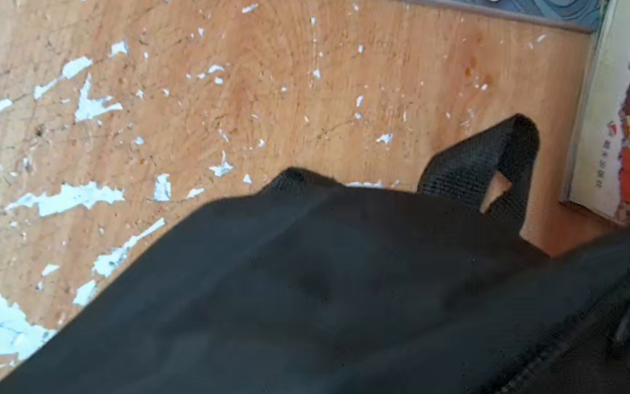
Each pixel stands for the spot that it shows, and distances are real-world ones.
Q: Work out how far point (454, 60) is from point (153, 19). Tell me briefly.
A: ~0.132 metres
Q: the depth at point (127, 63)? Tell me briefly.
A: About 0.202 metres.
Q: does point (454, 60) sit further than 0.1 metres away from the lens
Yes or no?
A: Yes.
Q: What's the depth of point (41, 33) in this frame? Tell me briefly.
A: It's 0.193 metres away.
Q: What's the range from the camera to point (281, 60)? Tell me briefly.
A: It's roughly 0.225 metres from the lens.
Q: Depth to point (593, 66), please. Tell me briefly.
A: Estimated at 0.278 metres.
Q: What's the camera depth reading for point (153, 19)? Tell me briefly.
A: Roughly 0.209 metres from the viewpoint.
